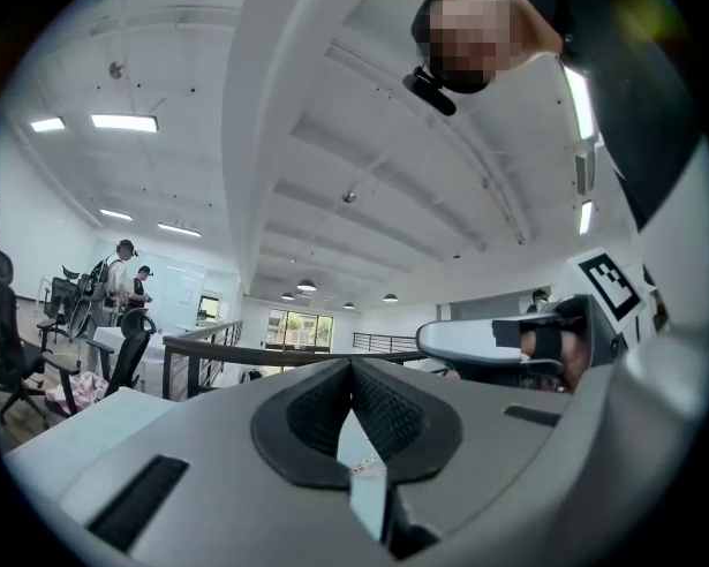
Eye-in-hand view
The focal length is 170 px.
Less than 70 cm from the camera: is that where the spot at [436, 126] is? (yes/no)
no
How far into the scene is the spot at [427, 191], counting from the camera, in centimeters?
I'd say 286.3 cm.
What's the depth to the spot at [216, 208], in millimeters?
3398 mm or so.
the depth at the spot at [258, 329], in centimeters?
That's 658.4 cm.
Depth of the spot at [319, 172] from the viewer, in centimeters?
It's 267.4 cm away.
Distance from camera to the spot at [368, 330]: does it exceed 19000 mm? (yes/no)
no
